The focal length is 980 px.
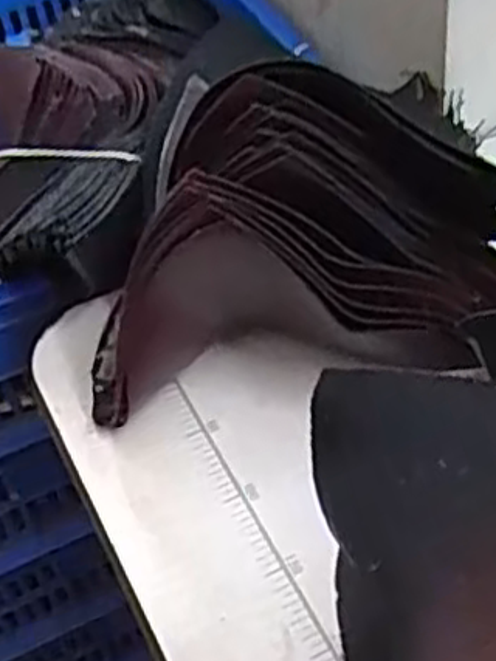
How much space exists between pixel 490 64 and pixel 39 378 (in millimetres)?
347

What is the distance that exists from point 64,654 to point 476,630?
83.3 centimetres

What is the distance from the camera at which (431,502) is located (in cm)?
27.9

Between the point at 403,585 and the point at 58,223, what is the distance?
34.3 centimetres

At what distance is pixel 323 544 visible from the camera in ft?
1.58

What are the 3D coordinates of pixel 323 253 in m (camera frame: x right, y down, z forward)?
(0.039, -0.039, 0.507)

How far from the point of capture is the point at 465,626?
0.26 metres

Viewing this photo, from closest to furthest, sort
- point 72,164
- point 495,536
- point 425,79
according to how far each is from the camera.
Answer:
point 495,536, point 72,164, point 425,79

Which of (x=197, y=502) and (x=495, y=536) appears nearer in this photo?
(x=495, y=536)

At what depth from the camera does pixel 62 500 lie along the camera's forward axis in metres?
0.81

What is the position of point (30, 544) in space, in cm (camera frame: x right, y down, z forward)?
(-17.9, 17.8, 82.0)

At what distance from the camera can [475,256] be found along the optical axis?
1.770 ft

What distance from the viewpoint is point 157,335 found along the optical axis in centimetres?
53.2

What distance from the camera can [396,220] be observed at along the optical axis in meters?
0.53

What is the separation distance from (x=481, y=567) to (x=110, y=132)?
0.42 meters

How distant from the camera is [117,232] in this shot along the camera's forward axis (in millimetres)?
576

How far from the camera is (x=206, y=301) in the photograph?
52.8 centimetres

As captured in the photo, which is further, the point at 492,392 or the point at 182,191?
the point at 182,191

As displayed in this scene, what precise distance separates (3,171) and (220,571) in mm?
279

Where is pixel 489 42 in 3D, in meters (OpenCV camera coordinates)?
(0.152, -0.181, 0.623)

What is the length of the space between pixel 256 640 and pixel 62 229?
24.7 cm

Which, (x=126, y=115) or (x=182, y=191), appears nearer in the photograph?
(x=182, y=191)

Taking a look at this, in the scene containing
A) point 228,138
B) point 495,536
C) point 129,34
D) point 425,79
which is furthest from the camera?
point 129,34
